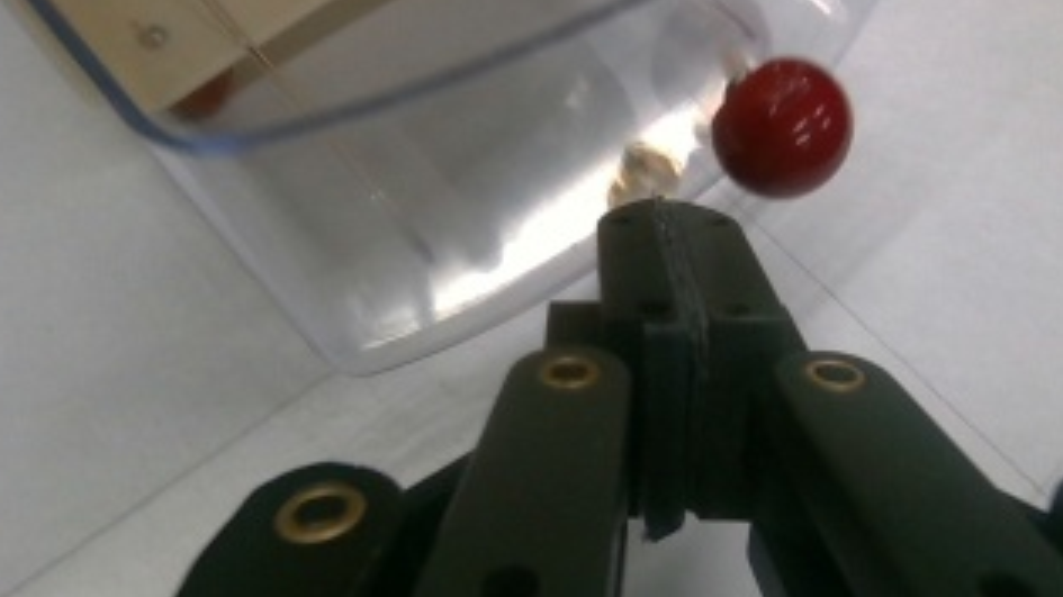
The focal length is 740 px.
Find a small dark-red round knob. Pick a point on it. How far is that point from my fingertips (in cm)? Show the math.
Where the fingertips would meet: pixel (643, 302), depth: about 10.8 cm
Small dark-red round knob: pixel (781, 126), depth: about 11.0 cm
Ahead = object depth - fingertip depth = 11.0 - 10.8 = 0.2 cm
Right of the fingertips: about 2.1 cm
Down from the fingertips: about -2.7 cm
Straight-line distance = sqrt(ahead^2 + right^2 + down^2) = sqrt(0.2^2 + 2.1^2 + (-2.7)^2) = 3.4 cm
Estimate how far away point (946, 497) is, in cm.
6.2
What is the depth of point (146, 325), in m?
0.127
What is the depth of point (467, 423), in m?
0.123
